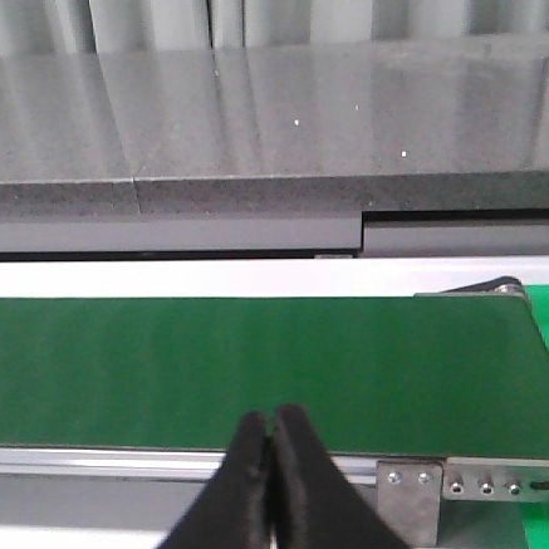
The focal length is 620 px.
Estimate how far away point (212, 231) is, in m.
0.632
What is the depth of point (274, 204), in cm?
59.8
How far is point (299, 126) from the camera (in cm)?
70.5
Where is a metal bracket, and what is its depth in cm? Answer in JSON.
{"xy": [408, 484], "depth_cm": 32.8}
